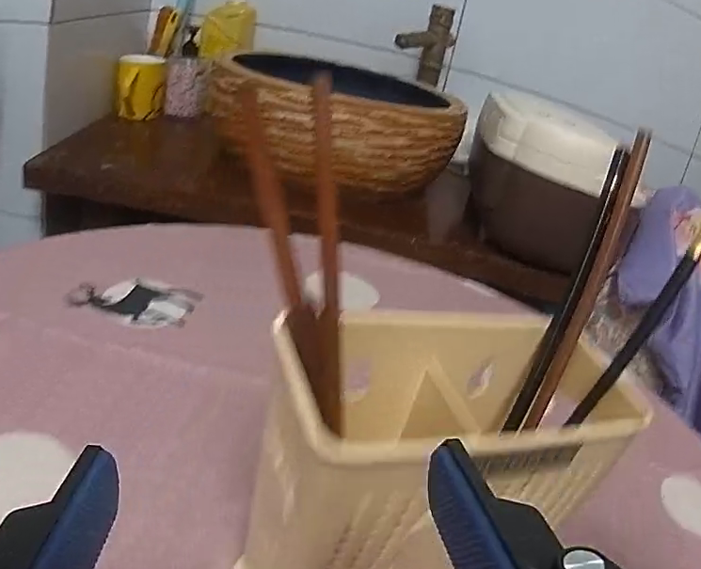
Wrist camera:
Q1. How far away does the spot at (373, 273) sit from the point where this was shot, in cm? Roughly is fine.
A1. 61 centimeters.

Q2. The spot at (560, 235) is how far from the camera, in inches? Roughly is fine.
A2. 27 inches.

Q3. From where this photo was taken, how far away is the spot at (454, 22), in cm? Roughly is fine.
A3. 102 centimeters.

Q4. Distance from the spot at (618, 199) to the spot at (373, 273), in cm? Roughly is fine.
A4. 37 centimeters.

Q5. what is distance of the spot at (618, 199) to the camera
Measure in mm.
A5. 251 millimeters.

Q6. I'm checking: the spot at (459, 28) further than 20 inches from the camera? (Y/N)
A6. Y.

